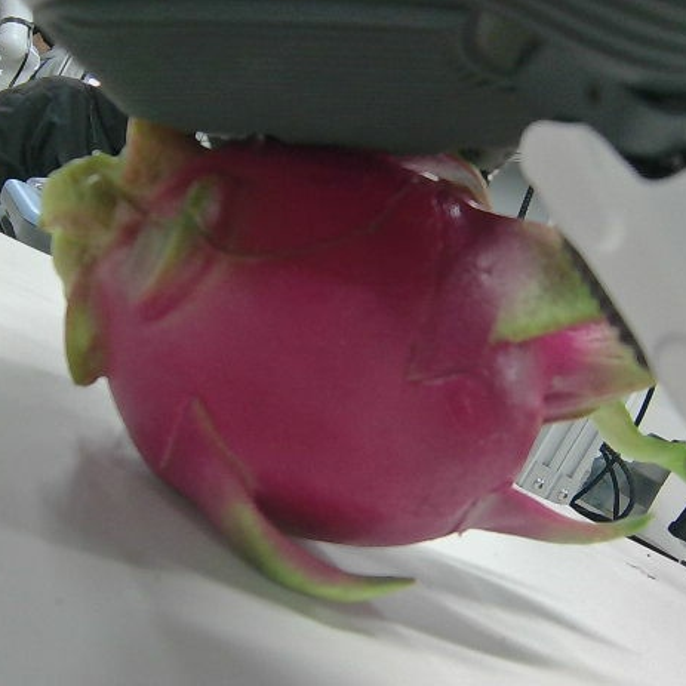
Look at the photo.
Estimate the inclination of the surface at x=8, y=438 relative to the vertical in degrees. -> 90 deg
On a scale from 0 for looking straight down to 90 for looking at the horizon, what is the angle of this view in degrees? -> 87 deg
